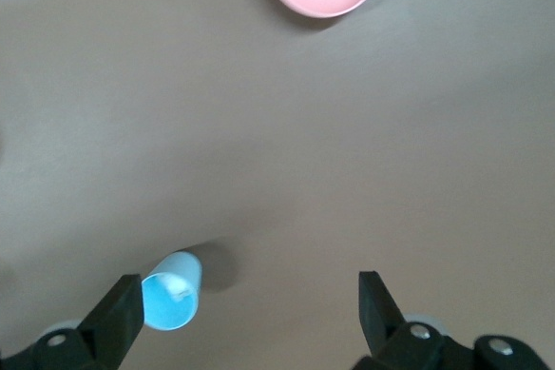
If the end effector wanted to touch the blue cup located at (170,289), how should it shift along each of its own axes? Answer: 12.4cm to the left; 16.5cm down; 29.4cm forward
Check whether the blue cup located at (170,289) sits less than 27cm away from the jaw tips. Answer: No
